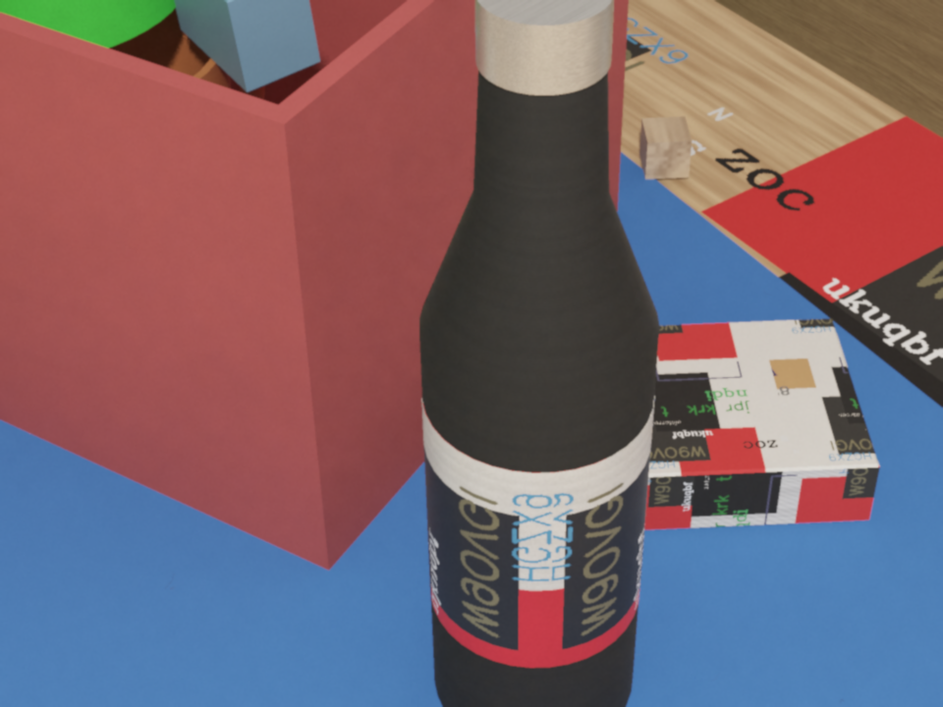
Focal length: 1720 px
<question>How far away does the box seen at <756, 428> sit from the point where this was shot? Tell me briefly.</question>
<answer>Estimated at 56.2 centimeters.</answer>
<question>farther from camera: the bottle seen at <537, 383> or the surface at <908, 509>? Tell me briefly.</question>
<answer>The surface at <908, 509> is more distant.</answer>
<question>Along the viewing direction, how far away is the cube seen at <665, 147>? Tell me briefly.</question>
<answer>I'd estimate 70.4 centimeters.</answer>
